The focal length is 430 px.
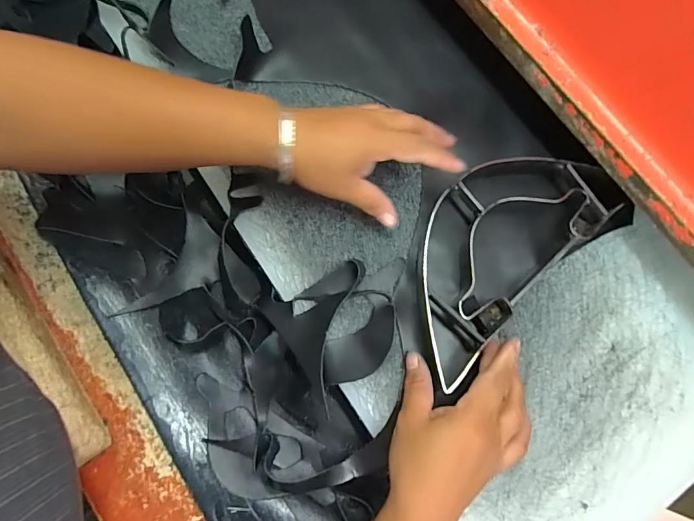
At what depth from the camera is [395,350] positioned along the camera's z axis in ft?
1.247

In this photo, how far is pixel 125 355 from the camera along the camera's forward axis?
0.377m

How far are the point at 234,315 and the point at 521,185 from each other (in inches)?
12.08

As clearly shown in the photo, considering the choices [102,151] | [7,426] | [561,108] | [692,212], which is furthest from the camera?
[561,108]

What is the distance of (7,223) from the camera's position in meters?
0.403

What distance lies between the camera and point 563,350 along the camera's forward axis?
0.388m

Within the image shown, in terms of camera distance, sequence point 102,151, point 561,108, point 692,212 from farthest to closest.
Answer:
point 561,108 > point 692,212 > point 102,151

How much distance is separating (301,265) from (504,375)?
0.635 feet

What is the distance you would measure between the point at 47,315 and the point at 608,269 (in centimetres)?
51.7

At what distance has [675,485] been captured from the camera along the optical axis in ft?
1.190

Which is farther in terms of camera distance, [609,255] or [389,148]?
[609,255]

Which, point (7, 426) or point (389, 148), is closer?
point (7, 426)

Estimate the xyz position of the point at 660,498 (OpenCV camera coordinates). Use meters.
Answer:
(0.261, 0.198, 0.360)

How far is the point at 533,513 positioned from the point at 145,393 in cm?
33.8

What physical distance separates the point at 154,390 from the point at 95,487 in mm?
89

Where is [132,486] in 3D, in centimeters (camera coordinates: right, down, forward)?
(-18.0, 18.9, 36.1)

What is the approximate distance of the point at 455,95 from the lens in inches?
18.33

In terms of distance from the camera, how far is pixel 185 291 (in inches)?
16.05

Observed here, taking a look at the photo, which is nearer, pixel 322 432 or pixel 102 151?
pixel 102 151

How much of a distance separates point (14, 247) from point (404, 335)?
36.6 cm

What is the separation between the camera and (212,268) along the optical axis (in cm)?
41.5

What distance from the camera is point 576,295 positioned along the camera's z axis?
0.400m

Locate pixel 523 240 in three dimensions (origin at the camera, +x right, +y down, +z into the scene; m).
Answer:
(0.168, -0.019, 0.413)
